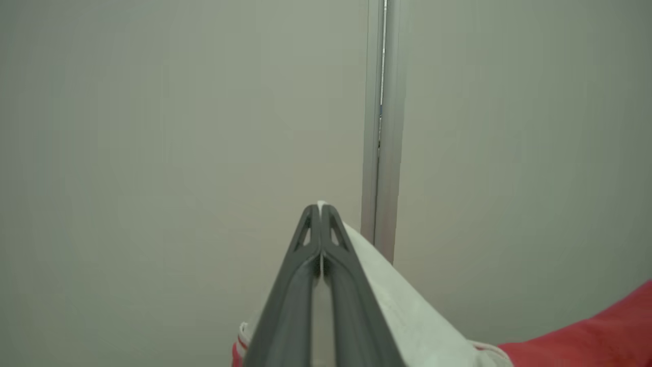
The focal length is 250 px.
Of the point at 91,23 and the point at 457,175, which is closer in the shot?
the point at 91,23

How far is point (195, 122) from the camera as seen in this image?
0.392 m

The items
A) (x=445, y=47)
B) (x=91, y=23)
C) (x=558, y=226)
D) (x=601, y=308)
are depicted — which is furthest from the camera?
(x=601, y=308)

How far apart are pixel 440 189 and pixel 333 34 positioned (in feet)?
1.149

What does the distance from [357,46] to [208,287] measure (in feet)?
1.641

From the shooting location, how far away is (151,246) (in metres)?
0.414

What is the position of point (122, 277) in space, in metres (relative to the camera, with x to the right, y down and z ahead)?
(-0.345, 0.141, 0.413)

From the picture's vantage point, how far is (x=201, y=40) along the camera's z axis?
1.211 feet

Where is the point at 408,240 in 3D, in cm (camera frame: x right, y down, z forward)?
(17.2, 9.4, 51.4)

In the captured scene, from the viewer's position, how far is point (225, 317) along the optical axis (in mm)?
470

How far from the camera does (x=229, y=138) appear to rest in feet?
1.341

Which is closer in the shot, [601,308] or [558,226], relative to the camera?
[558,226]

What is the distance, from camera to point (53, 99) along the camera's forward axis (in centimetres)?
34.0

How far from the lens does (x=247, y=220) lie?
1.454ft

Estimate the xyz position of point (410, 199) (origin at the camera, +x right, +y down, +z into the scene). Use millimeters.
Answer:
(168, 8, 495)

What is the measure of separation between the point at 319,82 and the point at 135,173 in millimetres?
330

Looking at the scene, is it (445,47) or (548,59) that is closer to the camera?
(445,47)

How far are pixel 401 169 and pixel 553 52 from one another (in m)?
0.410

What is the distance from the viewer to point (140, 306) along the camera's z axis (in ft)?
1.406

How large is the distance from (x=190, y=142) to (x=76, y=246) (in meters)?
0.251

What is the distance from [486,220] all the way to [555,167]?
0.216m

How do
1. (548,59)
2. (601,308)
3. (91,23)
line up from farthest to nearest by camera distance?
(601,308) → (548,59) → (91,23)

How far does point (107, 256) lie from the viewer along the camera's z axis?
401mm
